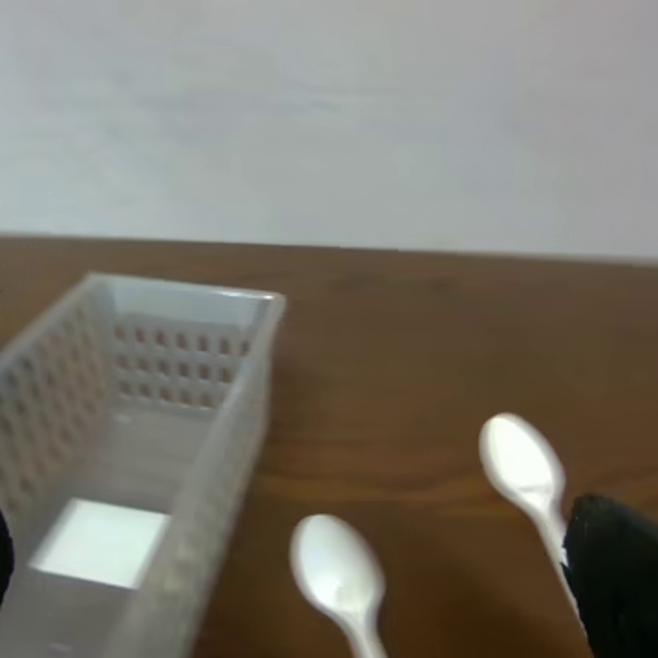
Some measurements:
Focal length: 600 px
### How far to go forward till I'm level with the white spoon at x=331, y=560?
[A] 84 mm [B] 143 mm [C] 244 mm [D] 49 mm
B

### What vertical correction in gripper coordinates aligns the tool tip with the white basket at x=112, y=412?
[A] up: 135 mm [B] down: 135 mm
B

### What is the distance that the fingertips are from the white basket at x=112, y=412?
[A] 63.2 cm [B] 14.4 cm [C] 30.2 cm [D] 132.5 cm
C

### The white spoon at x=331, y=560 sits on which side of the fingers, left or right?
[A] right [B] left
A

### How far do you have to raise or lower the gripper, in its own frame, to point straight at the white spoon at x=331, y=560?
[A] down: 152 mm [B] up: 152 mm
A

